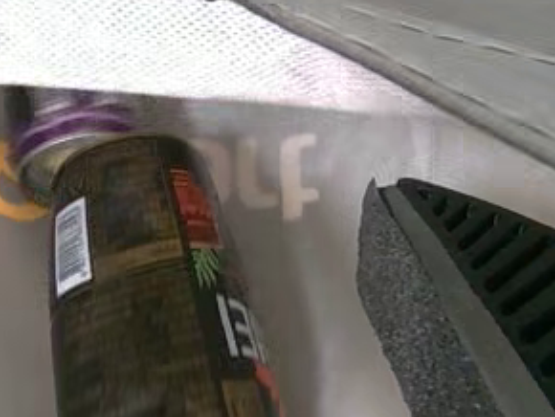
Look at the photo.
Query: When you look at this photo, can you tell me which of the two, the point at column 224, row 125 or the point at column 192, row 87, is positioned farther away from the camera that took it?
Result: the point at column 224, row 125
Query: How far is the purple-banded metal can seen at column 67, row 123 from me, looking through this camera, in meters?
Result: 0.262 metres
Query: Report the depth value at the point at column 133, row 282. Give it in meters.
Result: 0.222 metres
